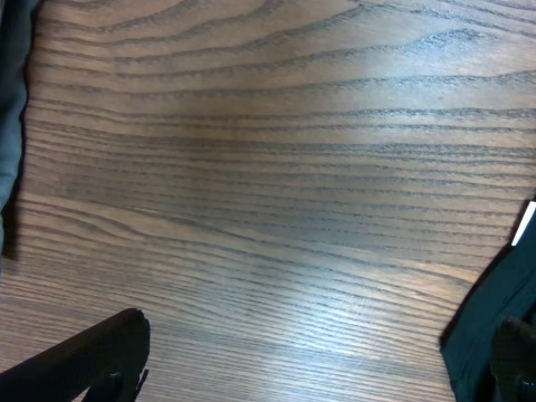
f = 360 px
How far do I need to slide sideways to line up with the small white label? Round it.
The TCP must translate sideways to align with the small white label, by 11 centimetres right.
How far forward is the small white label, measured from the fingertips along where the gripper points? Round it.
Depth-wise, along the approach, the small white label lies in front of the fingers by 10 centimetres.
